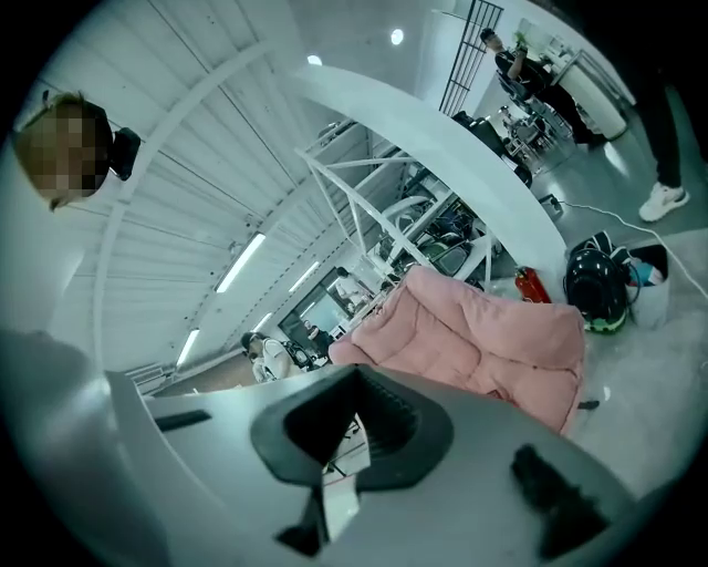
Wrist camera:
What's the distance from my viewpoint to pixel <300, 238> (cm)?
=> 377 cm
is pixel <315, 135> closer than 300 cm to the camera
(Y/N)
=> Y
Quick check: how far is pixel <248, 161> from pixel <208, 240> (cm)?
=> 119 cm
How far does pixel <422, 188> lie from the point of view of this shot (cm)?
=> 482 cm
